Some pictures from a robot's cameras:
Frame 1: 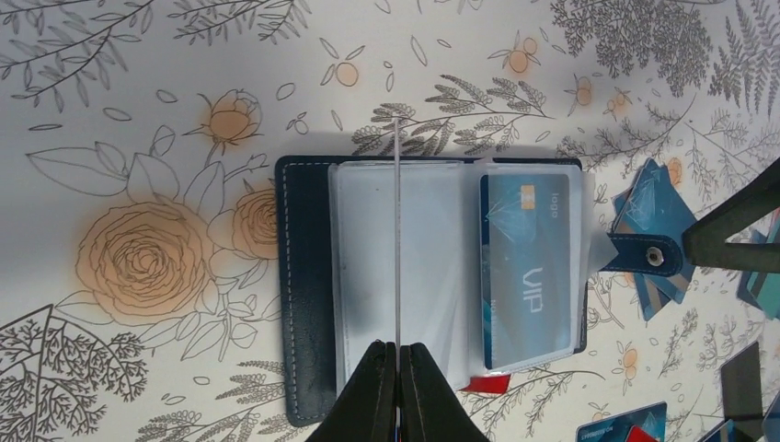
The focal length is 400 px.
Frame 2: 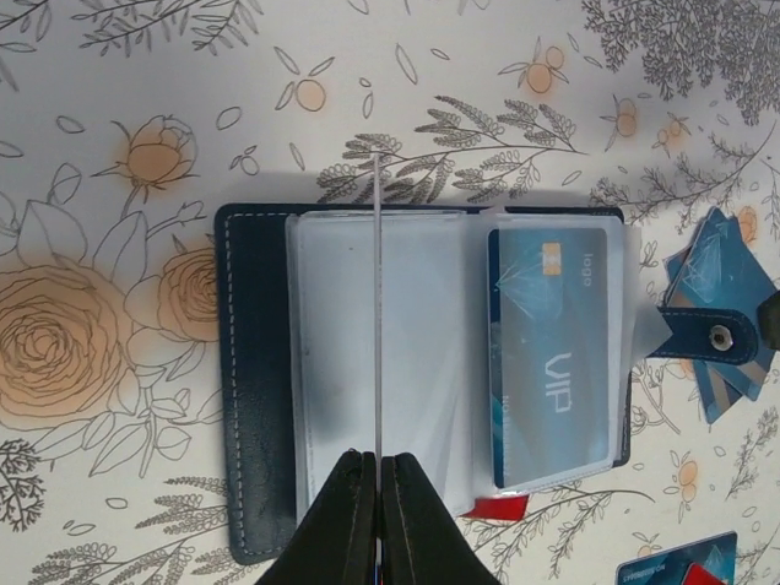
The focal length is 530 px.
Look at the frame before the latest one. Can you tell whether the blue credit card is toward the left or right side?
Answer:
right
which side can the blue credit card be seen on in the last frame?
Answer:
right
